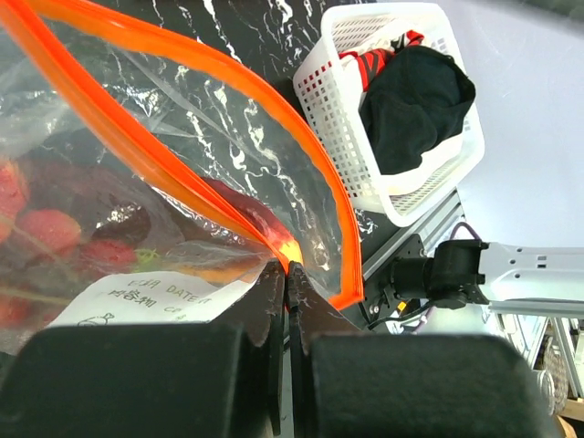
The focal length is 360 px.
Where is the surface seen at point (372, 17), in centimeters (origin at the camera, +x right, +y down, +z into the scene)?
(10.0, -25.8, 44.5)

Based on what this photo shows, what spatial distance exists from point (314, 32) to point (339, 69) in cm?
17.8

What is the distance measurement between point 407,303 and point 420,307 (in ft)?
0.070

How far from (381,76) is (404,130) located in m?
0.072

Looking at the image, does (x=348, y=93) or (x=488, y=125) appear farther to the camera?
(x=488, y=125)

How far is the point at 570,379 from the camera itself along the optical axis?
1.187 meters

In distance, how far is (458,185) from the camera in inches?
30.33

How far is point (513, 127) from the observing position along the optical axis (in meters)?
0.651

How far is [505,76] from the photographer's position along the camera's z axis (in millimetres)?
623

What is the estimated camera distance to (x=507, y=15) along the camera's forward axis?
0.582 metres

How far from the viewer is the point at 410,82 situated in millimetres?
456

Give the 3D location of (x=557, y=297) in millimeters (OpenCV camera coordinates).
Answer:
(295, 84, 394)

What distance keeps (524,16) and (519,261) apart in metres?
0.424

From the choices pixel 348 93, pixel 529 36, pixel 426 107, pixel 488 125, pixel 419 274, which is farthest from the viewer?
pixel 488 125

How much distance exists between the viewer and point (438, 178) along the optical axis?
0.538 meters

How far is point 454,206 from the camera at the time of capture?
0.762 metres

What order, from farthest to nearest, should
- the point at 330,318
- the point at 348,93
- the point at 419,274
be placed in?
the point at 419,274
the point at 348,93
the point at 330,318

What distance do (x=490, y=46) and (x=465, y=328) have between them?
54.0 cm

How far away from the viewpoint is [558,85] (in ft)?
1.912

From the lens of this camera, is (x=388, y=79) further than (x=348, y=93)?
Yes

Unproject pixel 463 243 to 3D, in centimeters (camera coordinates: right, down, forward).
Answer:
(22.5, 2.8, 47.0)

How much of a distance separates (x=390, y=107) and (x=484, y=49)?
0.348 meters

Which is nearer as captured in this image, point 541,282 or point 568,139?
point 541,282
